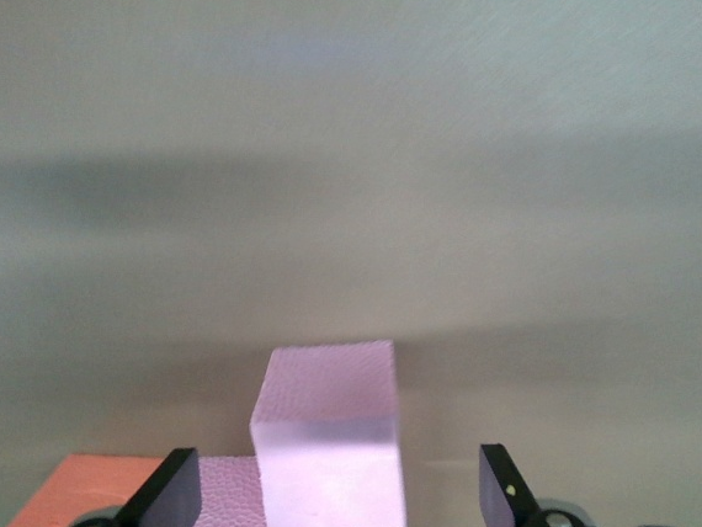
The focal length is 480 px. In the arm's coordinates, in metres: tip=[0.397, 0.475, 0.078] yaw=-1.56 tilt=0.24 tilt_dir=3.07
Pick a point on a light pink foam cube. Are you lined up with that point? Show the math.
Light pink foam cube: pixel (330, 456)
Where the gripper would land: (346, 398)
Error right in the image ≈ -0.006 m
Error up in the image ≈ -0.018 m
Image right, in the arm's axes = (cos(yaw), sin(yaw)) = (cos(-1.56), sin(-1.56)) = (0.011, -1.000)
Image up, in the arm's axes = (-sin(yaw), cos(yaw)) = (1.000, 0.011)
Move = error right × image right + error up × image up = -0.006 × (0.011, -1.000) + (-0.018) × (1.000, 0.011) = (-0.018, 0.006) m
Target = tip + move = (0.397, 0.475) + (-0.018, 0.006) = (0.379, 0.481) m
Length of the move = √((-0.018)² + 0.006²) = 0.019 m
Lined up (within 0.02 m)? 0.019 < 0.02, so yes
